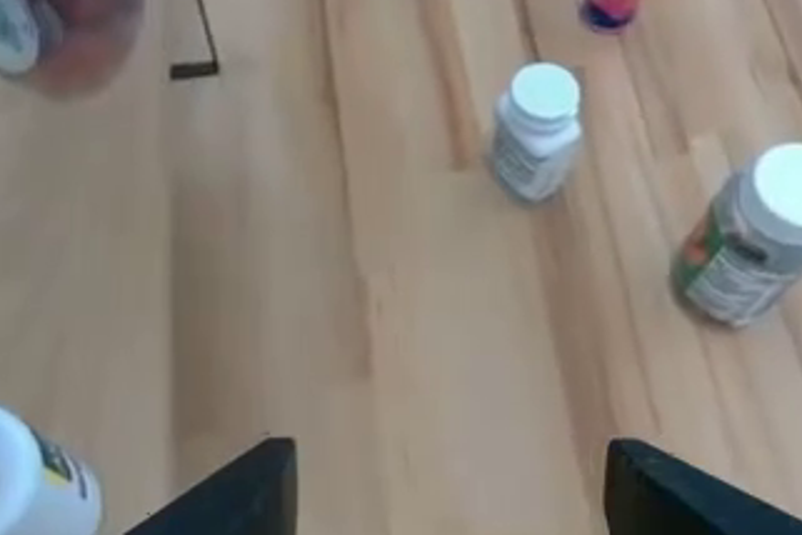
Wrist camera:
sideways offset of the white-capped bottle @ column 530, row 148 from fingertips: Right 3.0 inches
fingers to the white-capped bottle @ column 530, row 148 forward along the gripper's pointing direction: 15.4 inches
